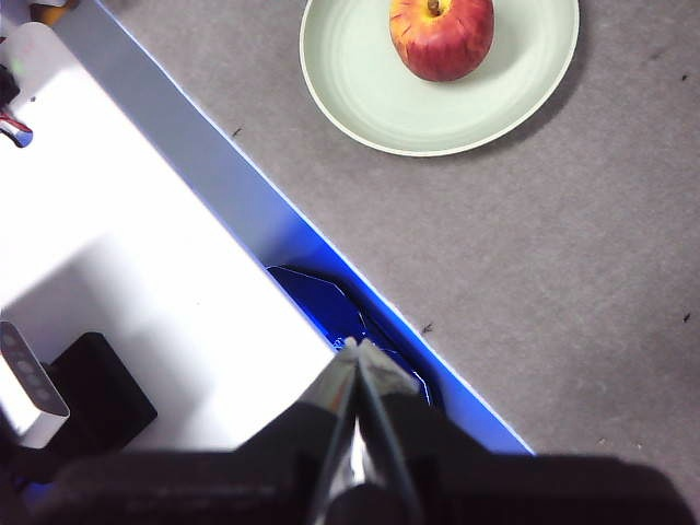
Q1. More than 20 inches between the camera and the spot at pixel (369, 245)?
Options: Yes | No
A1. No

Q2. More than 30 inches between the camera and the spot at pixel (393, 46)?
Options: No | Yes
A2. No

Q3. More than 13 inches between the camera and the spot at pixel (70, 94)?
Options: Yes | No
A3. Yes

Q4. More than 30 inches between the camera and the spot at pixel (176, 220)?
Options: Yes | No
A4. No

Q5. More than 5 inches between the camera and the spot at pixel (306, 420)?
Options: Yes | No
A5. No

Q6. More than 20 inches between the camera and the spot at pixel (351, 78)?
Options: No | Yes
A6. No

